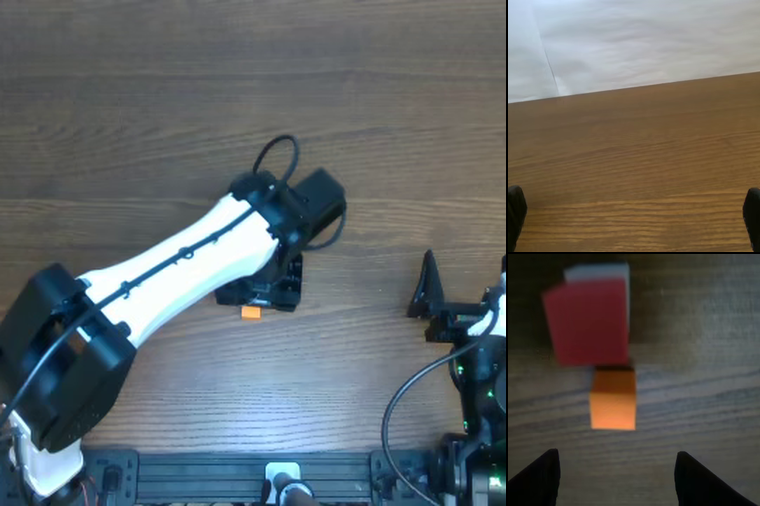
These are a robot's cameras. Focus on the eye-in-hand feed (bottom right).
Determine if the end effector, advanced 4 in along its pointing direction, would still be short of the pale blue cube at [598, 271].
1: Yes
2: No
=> 2
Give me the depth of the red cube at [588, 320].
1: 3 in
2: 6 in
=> 1
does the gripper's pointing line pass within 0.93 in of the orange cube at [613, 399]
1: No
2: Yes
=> 2
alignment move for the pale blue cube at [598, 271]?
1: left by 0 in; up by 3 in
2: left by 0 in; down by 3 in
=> 1
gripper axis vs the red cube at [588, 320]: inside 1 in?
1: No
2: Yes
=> 1
